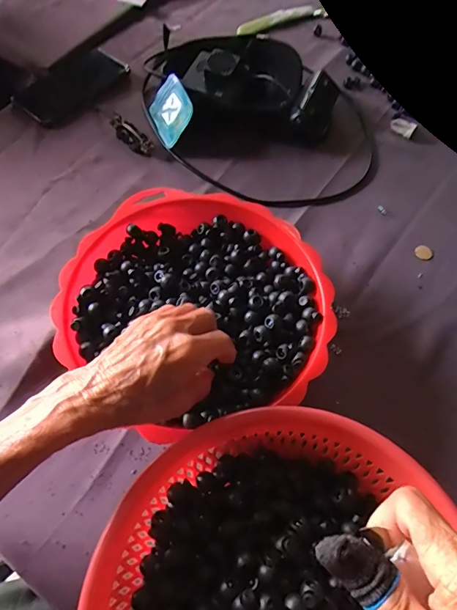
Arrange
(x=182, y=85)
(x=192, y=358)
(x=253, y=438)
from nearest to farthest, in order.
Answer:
1. (x=192, y=358)
2. (x=253, y=438)
3. (x=182, y=85)

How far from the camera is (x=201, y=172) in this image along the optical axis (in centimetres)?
54.2

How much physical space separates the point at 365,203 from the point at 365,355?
21.0 centimetres

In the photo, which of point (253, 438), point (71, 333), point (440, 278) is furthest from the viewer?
point (440, 278)

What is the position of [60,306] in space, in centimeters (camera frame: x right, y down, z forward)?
(-14.9, 0.1, 36.7)

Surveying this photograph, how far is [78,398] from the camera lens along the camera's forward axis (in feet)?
0.89

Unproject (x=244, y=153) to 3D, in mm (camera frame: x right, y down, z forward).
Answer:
(22, -202, 554)

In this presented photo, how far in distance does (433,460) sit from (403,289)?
18.5 cm

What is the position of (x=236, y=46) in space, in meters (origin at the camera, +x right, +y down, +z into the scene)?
(0.012, -0.360, 0.577)

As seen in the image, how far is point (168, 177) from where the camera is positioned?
52.8 centimetres

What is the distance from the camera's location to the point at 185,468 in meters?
0.32

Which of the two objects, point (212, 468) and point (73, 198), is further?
point (73, 198)

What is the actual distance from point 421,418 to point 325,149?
1.206 feet

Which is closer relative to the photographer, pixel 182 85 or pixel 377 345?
pixel 377 345

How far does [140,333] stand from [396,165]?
0.45 metres

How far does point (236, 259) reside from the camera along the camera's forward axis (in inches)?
17.03

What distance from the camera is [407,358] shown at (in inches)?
17.10

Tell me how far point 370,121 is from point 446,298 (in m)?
0.28

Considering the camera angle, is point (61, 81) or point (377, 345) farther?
point (61, 81)

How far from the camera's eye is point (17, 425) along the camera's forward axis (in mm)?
271

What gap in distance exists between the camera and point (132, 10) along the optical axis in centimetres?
67.3

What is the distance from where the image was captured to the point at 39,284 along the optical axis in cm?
45.5

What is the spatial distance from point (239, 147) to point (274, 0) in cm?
40.3
